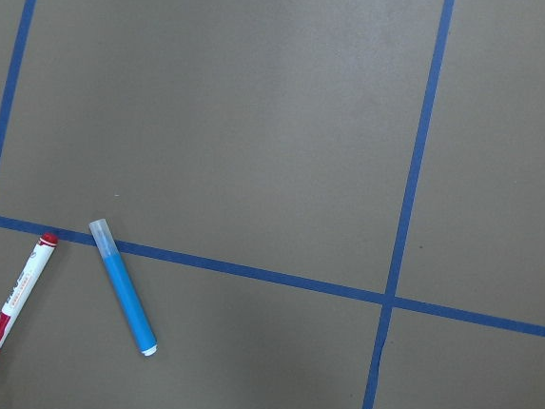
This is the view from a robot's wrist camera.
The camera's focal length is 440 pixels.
> How far is point <181, 233> from me, looking through this camera?
Roughly 42 centimeters.
> i need the depth for point <36, 401>
I'd say 41 centimeters.
> Quick one: depth of point <521, 340>?
43 centimeters, roughly.
> I'd like the distance from the camera to point <407, 235>.
Approximately 43 centimeters.
> How far is point <115, 146> from where the picture was taken?
Maybe 42 centimeters.
> What's the distance from my viewpoint to point <116, 17>?
Looks like 42 centimeters.
